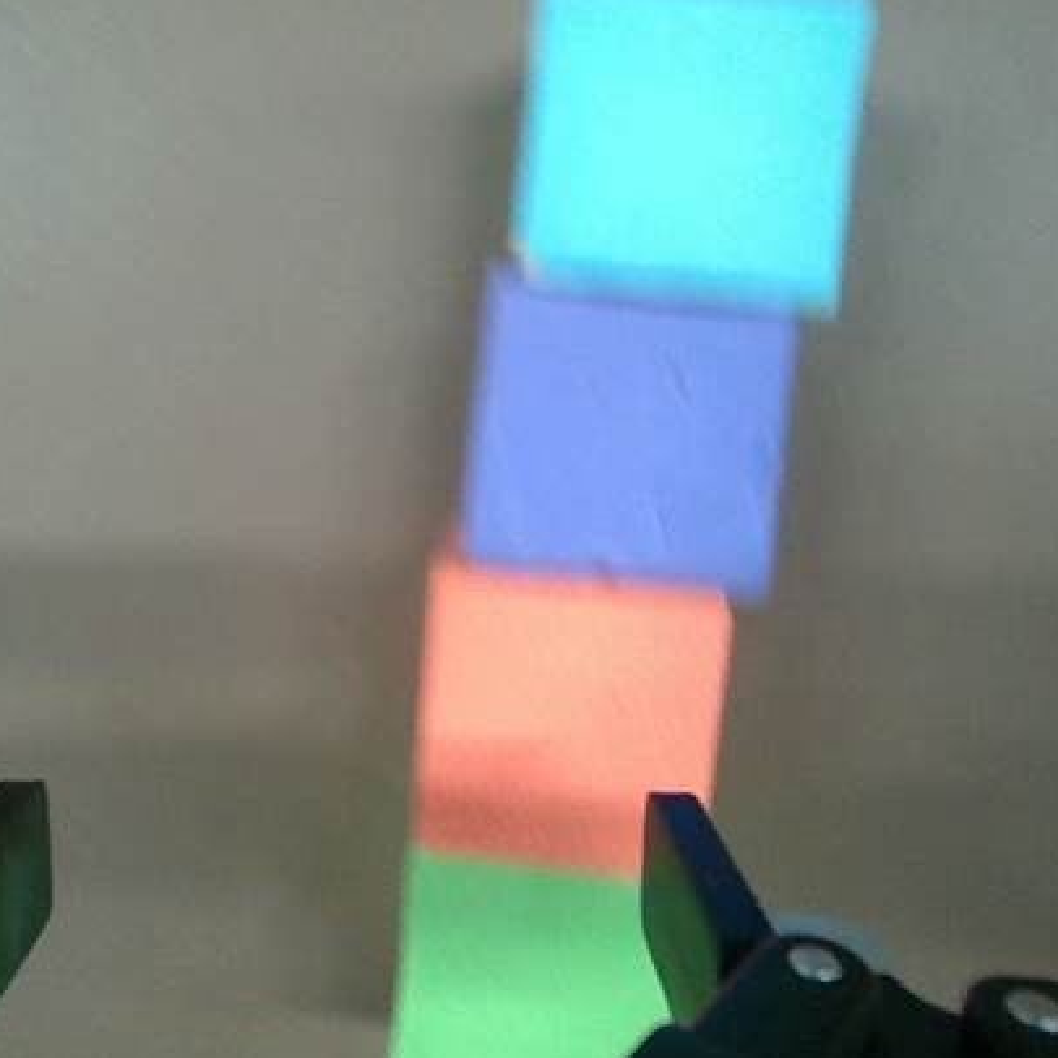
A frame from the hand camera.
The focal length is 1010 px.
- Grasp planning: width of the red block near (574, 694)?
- That'd be about 6.0 cm.
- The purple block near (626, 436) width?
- 6.4 cm wide.
